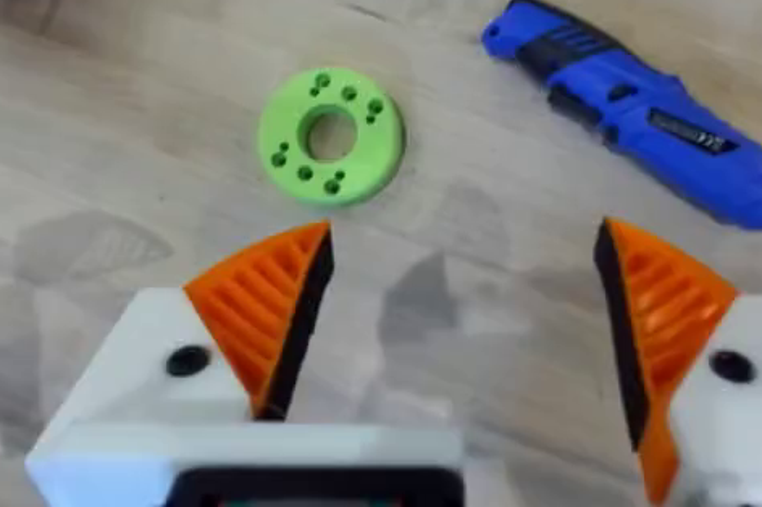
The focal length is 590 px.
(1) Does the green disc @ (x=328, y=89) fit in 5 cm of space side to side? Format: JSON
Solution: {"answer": false}
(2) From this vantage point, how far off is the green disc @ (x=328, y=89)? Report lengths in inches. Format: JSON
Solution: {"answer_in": 14.6}
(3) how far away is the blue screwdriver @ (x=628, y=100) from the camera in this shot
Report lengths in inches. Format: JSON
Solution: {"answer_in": 13.3}
